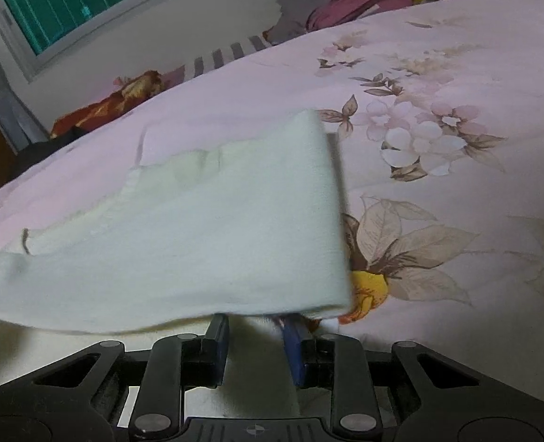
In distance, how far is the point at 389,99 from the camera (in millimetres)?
267

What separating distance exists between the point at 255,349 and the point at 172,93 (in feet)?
1.315

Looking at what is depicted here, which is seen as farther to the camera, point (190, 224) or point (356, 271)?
point (190, 224)

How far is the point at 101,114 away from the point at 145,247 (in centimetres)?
121.6

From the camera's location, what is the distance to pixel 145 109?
44.0cm

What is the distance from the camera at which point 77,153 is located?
417mm

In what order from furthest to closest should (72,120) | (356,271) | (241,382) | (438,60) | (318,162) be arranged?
(72,120)
(438,60)
(318,162)
(356,271)
(241,382)

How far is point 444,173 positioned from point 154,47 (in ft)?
5.856

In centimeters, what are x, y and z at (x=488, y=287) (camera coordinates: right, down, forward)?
(9.8, 2.8, 13.3)

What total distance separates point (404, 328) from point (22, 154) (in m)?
1.338

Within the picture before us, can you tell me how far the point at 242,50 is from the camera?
1458 mm

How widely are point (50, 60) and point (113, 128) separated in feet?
5.341

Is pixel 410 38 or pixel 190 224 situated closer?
pixel 190 224

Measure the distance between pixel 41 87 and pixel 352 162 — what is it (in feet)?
6.540

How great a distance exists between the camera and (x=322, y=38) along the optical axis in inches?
16.26

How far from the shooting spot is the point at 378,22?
0.406 meters

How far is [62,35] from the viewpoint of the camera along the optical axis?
1446 millimetres

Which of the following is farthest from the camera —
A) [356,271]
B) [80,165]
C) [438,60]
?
[80,165]

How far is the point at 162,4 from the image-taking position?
145.7cm

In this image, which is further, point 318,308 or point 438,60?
point 438,60

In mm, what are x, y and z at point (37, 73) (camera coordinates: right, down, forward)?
(-1279, -839, 1484)

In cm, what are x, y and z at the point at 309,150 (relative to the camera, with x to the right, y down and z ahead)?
(2.5, -4.7, 22.7)

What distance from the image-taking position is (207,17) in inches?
60.49
